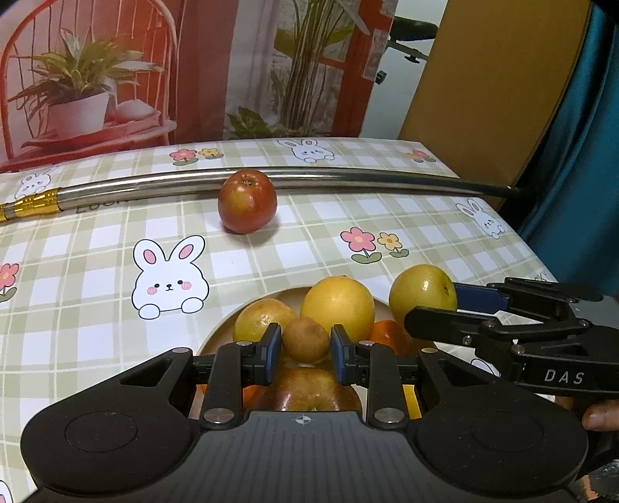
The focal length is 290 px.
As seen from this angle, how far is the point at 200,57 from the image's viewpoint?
1.455 feet

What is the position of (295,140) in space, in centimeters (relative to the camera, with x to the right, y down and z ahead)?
(-1.4, -20.9, 47.4)

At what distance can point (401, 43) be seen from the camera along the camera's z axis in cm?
71.8

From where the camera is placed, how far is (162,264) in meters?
0.245

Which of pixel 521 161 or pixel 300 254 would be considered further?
pixel 521 161

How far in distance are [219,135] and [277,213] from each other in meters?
0.400

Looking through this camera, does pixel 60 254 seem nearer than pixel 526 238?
Yes

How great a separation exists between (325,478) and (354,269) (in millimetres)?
255

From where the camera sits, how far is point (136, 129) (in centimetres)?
49.2

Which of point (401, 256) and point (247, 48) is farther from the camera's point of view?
point (247, 48)

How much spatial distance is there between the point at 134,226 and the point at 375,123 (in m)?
0.980

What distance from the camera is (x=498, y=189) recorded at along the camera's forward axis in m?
0.490

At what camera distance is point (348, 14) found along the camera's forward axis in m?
0.472

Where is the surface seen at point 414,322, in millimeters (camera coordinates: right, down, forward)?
(61, 34, 149)

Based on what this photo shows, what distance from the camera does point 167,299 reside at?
0.730 feet

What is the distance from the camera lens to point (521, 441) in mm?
40

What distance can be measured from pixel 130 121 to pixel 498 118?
0.777 m

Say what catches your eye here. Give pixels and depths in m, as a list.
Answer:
- small brown fruit (306, 339): 0.141 m
- red apple (248, 201): 0.260 m
- bowl (217, 335): 0.186 m
- metal pole (348, 176): 0.366 m
- tabletop (97, 251): 0.236 m
